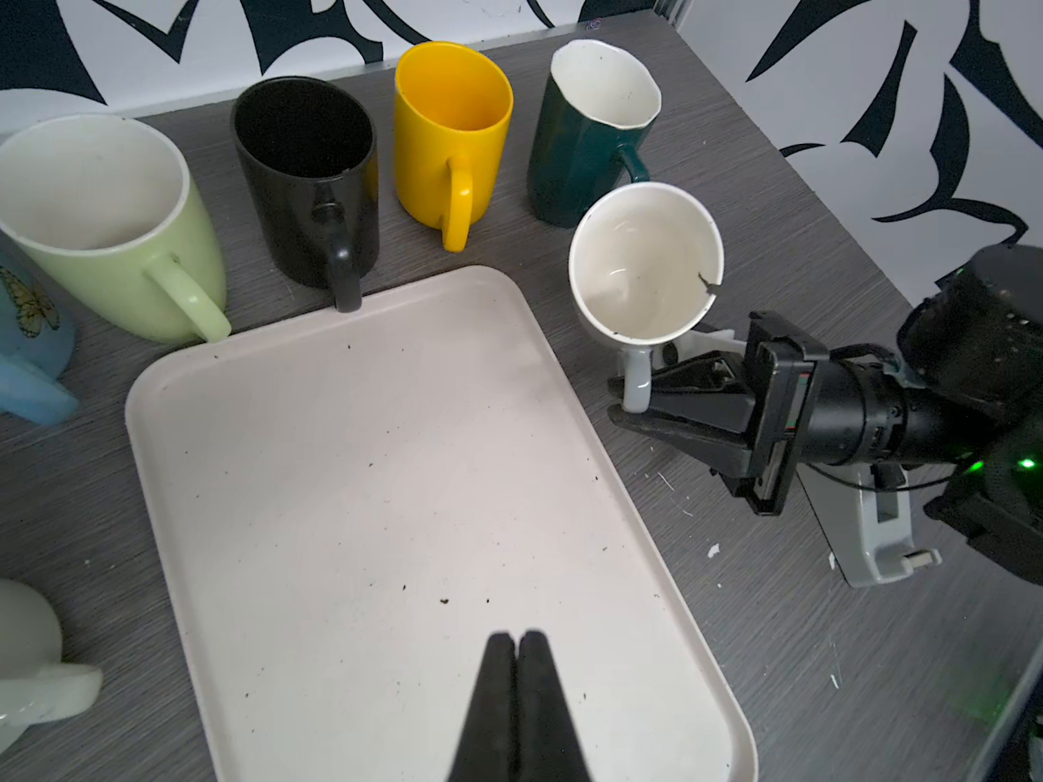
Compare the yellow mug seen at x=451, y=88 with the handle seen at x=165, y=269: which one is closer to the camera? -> handle
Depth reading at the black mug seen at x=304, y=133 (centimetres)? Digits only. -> 31
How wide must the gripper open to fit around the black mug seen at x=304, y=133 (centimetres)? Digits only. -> 8
